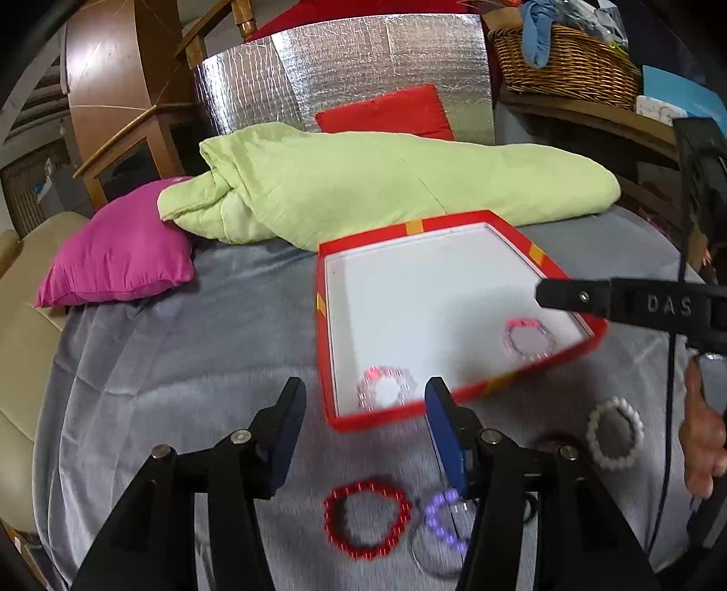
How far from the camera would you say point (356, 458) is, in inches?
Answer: ~7.6 inches.
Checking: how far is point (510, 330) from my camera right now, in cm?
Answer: ~24.1 centimeters.
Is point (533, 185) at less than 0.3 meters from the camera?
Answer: No.
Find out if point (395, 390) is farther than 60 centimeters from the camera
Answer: No.
